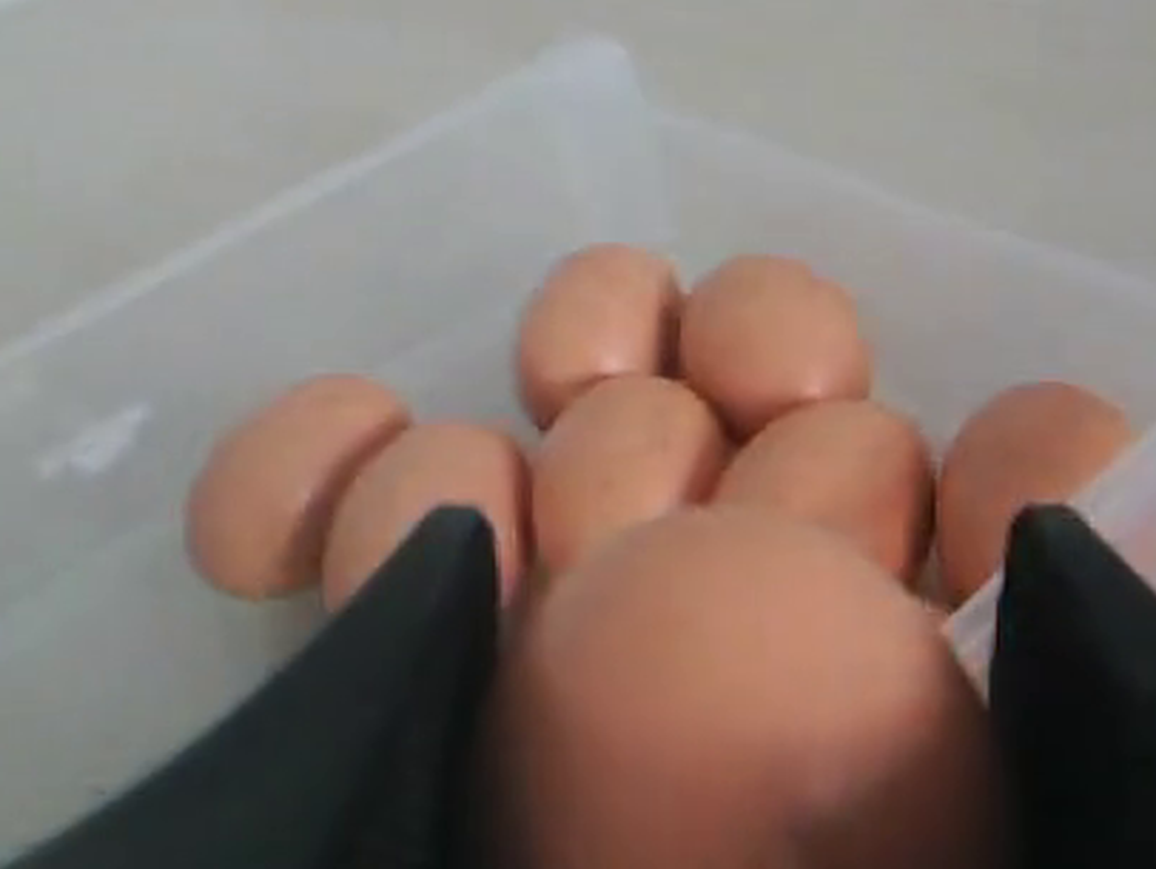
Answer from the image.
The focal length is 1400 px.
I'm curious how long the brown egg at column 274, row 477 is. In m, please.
0.055 m

